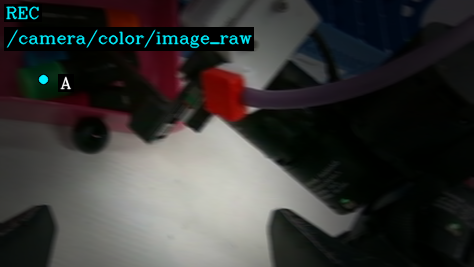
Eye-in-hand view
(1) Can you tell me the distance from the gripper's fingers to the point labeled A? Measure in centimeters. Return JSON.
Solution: {"result_cm": 20.0}
